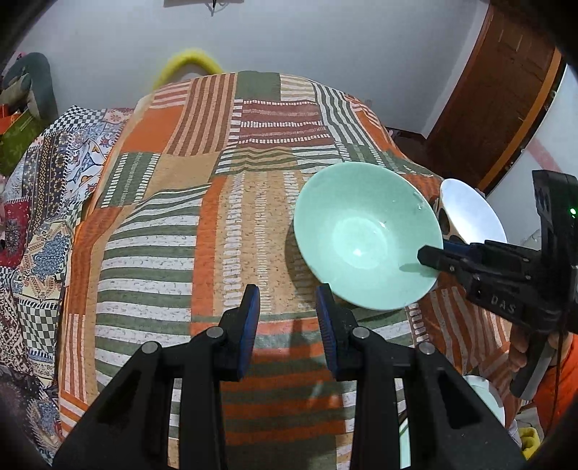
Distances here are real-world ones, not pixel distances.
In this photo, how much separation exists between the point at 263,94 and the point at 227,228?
1.317 ft

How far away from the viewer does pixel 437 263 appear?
15.7 cm

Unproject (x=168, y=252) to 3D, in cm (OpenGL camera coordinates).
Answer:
(-11.9, -1.8, -19.5)

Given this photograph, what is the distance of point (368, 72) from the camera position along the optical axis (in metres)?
1.204

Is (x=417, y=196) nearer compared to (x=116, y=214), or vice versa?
(x=417, y=196)

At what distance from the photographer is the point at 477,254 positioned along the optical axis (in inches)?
5.91

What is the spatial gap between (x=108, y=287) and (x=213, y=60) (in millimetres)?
1265

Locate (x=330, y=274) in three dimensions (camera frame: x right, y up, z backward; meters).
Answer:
(0.033, -0.034, -0.181)

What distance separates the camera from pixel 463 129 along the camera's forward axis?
1.358 metres

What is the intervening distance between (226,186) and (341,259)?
15.6 centimetres

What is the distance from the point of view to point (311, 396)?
0.141 metres

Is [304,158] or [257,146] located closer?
[304,158]

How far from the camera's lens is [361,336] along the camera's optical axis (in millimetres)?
76

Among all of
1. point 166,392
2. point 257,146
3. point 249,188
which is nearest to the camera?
point 166,392

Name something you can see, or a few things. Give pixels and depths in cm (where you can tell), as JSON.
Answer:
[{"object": "wooden door", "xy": [499, 109]}, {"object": "patchwork bedspread", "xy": [202, 224], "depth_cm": 21.7}]

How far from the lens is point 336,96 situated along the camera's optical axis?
50.6 centimetres

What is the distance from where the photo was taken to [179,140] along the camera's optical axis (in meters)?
0.380

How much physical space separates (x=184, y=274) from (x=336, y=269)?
140 millimetres
